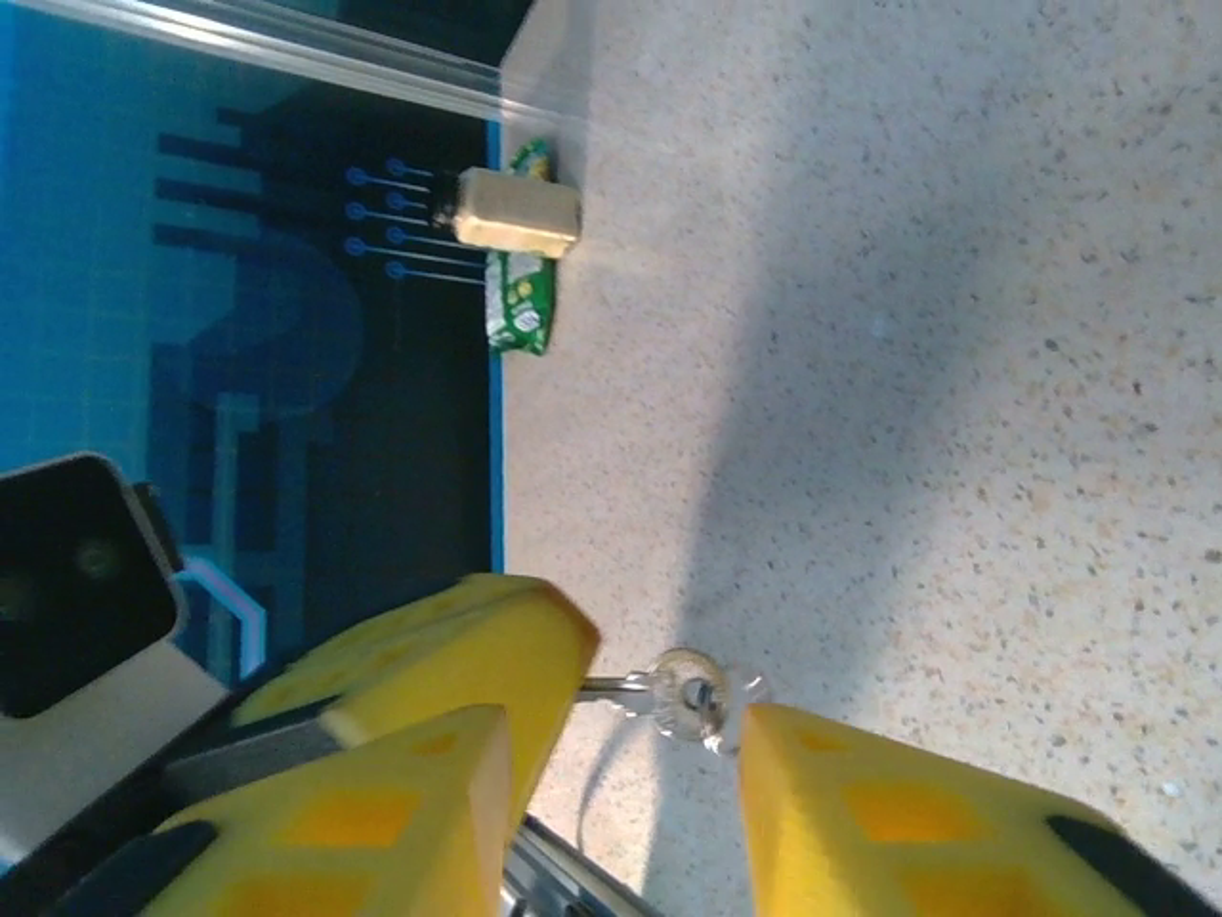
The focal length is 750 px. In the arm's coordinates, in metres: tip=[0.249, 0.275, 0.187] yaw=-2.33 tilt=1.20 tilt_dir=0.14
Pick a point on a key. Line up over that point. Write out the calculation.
Key: pixel (678, 694)
Going straight down, the gripper lands: right of the image
Offset right in the image ≈ -0.027 m
Offset up in the image ≈ 0.001 m
Image right, in the arm's axes = (cos(yaw), sin(yaw)) = (cos(-2.33), sin(-2.33)) = (-0.688, -0.725)
Image up, in the arm's axes = (-sin(yaw), cos(yaw)) = (0.725, -0.688)
Move = offset right · image right + offset up · image up = -0.027 · (-0.688, -0.725) + 0.001 · (0.725, -0.688) = (0.019, 0.019) m
Goal = tip + move = (0.249, 0.275) + (0.019, 0.019) = (0.268, 0.294) m
Length of the move = √(0.019² + 0.019²) = 0.027 m
Lined up already (within 0.02 m)? 0.027 ≥ 0.02, so no
